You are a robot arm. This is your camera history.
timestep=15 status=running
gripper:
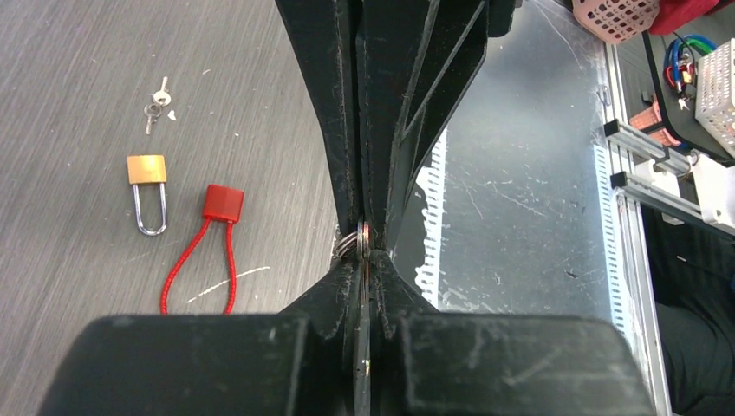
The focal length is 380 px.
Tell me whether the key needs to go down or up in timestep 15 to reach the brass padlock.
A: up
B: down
B

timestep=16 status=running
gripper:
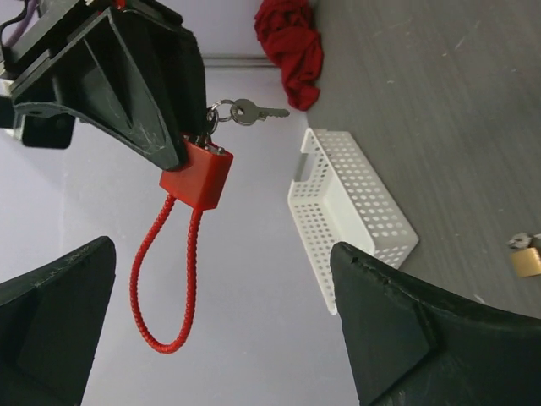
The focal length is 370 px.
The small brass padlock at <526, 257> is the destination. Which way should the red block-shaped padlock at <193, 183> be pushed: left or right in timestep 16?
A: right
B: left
A

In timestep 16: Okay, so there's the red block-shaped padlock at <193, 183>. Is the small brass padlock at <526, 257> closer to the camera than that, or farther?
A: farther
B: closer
A

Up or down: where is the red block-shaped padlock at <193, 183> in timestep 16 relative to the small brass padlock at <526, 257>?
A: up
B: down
A

